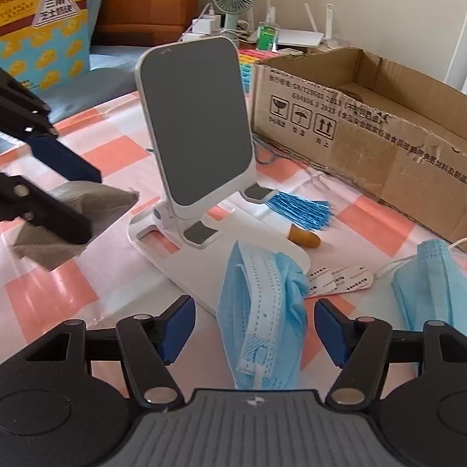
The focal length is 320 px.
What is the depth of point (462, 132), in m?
0.370
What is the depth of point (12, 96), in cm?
14.6
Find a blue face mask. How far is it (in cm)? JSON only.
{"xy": [430, 287], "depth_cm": 15.9}
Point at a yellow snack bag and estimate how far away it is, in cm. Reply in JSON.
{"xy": [35, 10], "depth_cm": 43.3}
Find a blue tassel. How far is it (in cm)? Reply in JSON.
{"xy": [309, 216], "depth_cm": 23.8}
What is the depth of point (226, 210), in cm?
23.4
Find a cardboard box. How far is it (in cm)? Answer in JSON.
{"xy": [399, 135], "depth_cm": 21.5}
